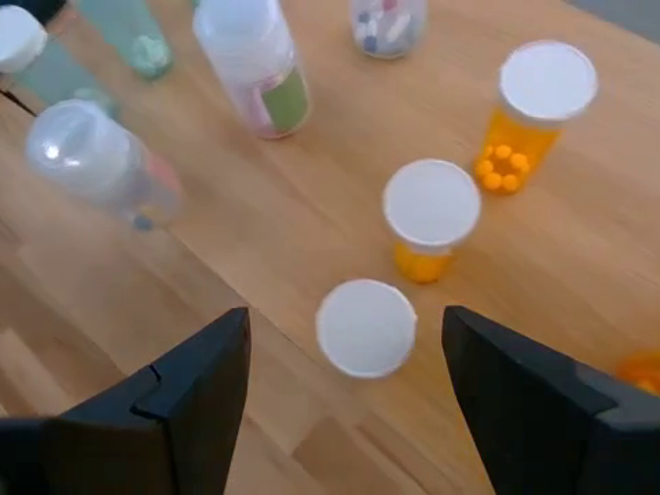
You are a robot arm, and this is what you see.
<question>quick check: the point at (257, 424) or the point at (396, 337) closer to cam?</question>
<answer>point at (396, 337)</answer>
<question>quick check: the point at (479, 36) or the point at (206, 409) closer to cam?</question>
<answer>point at (206, 409)</answer>
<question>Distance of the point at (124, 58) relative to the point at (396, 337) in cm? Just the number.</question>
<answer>18.8</answer>
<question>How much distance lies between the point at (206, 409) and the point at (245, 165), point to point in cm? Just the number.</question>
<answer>14.7</answer>
